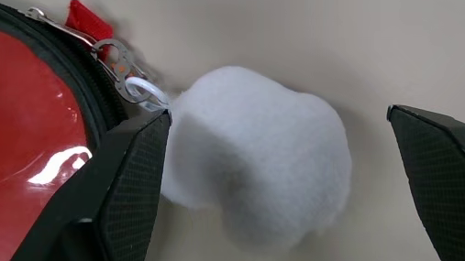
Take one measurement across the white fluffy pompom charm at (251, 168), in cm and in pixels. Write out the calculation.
Physical size ≈ 5.0 cm
Edge pixels: (226, 232), (284, 87)
Size in pixels = √((284 − 226)² + (232 − 87)²) = 156 px
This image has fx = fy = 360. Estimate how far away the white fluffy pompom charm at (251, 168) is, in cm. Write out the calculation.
Distance = focal length × physical size ÷ size in pixels = 360 × 5.0 ÷ 156 = 11.5 cm
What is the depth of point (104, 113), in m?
0.13
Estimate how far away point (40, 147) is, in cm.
13.8
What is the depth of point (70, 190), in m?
0.06
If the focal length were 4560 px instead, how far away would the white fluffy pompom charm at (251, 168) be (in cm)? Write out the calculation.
Distance = focal length × physical size ÷ size in pixels = 4560 × 5.0 ÷ 156 = 146.2 cm
